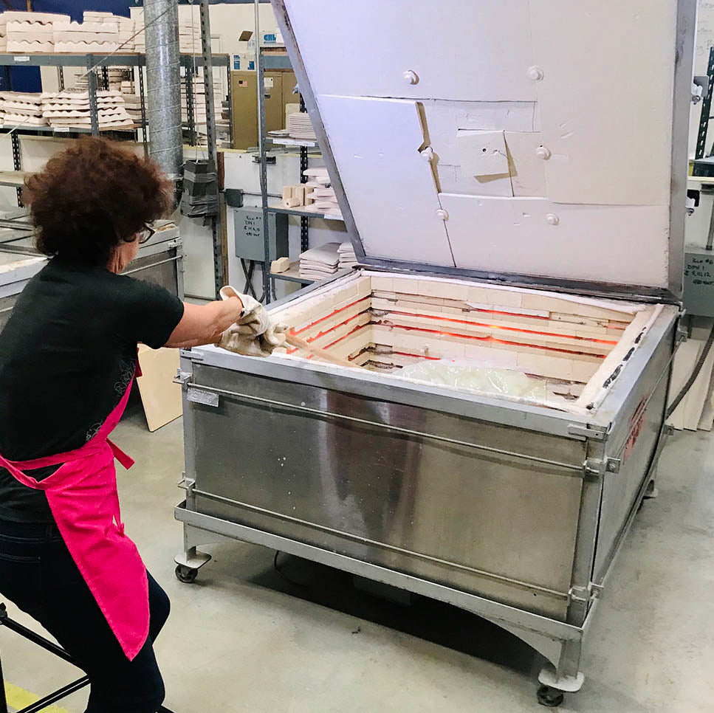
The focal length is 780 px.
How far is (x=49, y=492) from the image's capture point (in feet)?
4.04

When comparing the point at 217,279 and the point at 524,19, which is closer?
the point at 524,19

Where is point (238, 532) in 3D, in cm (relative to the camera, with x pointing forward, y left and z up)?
(211, 32, -48)

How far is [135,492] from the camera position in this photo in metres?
2.82

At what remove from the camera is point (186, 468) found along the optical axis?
216 centimetres

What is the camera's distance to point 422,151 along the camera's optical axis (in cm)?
224

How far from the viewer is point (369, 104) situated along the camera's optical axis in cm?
219

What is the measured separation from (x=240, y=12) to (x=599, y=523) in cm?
626

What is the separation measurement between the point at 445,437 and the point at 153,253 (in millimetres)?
2051

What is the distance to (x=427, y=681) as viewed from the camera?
1923 millimetres

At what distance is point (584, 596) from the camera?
1.71 meters

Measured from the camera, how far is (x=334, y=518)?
1960 mm

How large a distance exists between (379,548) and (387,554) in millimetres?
26

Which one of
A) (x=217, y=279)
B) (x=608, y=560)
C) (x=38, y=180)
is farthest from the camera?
(x=217, y=279)

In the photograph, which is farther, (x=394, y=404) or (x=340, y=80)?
(x=340, y=80)

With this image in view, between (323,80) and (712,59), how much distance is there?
7.24 feet

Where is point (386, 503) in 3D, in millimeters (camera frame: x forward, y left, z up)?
(1875, -71, -354)

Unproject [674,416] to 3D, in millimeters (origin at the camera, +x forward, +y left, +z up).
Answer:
(3434, -1403, -266)

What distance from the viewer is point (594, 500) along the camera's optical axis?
1.65 m

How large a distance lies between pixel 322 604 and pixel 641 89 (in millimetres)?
1577

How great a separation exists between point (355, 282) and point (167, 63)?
205 cm

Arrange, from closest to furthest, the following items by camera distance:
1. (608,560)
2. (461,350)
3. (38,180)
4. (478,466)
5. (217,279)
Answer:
(38,180), (478,466), (608,560), (461,350), (217,279)

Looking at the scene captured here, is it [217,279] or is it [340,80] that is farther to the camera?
[217,279]
